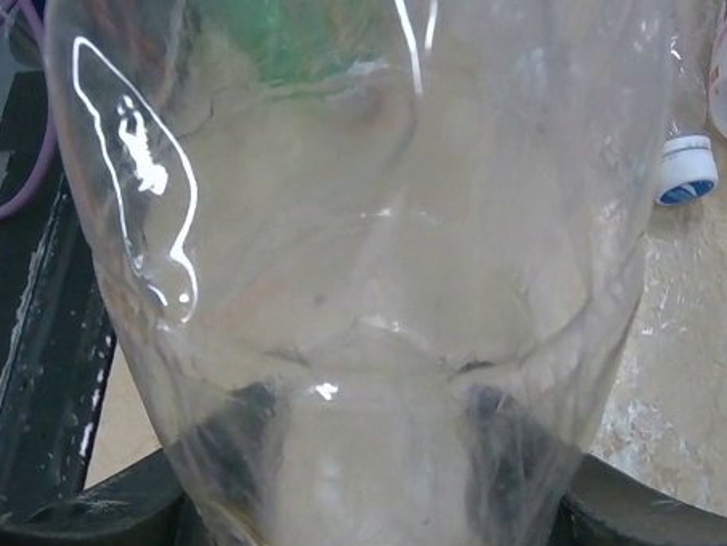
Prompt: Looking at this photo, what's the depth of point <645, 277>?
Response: It's 310 mm away.

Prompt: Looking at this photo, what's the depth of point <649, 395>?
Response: It's 289 mm away.

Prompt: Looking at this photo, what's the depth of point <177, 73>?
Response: It's 233 mm away.

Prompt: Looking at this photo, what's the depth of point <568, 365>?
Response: It's 288 mm away.

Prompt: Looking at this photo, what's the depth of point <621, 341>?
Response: It's 299 mm away.

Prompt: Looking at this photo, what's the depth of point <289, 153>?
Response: It's 242 mm away.

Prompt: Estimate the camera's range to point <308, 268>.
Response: 233 mm, roughly.

